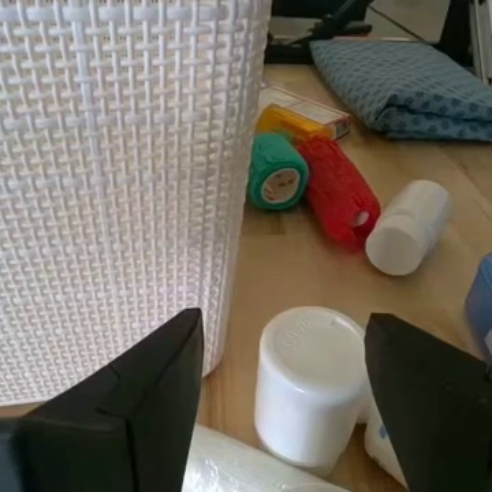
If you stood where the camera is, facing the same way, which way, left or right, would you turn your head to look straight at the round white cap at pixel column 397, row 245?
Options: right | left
right
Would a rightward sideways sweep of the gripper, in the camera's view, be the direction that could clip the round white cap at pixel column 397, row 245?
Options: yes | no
yes
